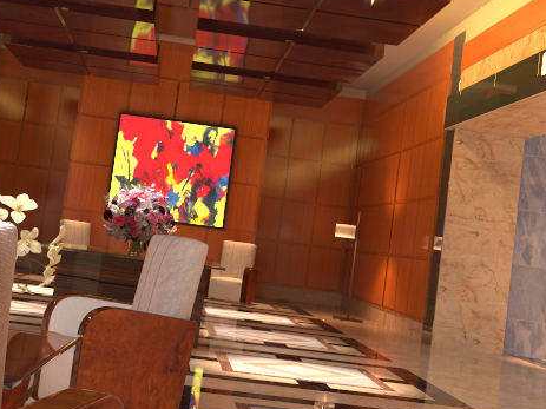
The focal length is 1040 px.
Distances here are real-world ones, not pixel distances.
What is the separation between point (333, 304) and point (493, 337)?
7015 mm

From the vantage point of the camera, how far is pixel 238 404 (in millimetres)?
6438

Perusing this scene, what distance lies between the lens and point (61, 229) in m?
3.73

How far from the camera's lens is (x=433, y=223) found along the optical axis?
13637mm

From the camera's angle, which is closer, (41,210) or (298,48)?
(298,48)

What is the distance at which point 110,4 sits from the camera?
1138 cm

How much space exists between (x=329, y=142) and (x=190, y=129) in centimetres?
352

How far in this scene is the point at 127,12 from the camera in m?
11.6

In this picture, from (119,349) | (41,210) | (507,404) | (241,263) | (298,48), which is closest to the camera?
(119,349)

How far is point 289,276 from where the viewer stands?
65.2 ft

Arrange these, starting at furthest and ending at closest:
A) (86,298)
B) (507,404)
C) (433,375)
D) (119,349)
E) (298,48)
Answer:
(298,48) > (433,375) > (507,404) > (86,298) > (119,349)

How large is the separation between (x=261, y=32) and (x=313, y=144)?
828 centimetres

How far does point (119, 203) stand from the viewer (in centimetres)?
926

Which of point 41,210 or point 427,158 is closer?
point 427,158

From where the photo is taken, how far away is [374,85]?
19.4 metres

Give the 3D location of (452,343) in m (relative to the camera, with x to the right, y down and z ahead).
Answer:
(2.22, 1.72, 13.11)

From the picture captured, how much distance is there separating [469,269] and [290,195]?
715 cm

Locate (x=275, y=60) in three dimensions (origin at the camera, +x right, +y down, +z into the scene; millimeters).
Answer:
(30, -1810, 13055)

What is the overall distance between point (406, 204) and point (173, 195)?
13.8 ft

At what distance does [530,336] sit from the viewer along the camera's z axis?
13.4 m

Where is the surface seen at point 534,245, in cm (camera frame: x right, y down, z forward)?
(333, 52, 1339)

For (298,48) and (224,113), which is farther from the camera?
(224,113)

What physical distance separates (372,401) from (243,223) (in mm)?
10359
